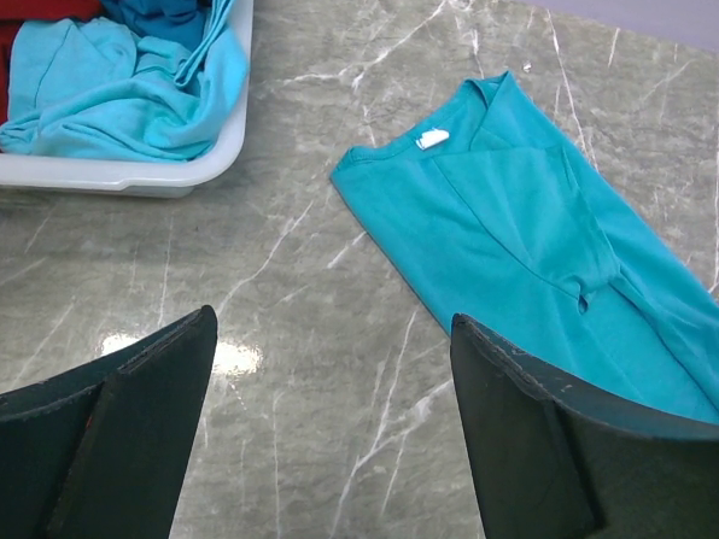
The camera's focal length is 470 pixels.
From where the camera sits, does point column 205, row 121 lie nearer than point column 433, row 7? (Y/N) Y
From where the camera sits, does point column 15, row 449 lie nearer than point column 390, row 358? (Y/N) Y
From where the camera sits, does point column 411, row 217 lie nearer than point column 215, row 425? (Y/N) N
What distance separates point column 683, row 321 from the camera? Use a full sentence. From the lens, point column 683, row 321 is about 0.432 m away.
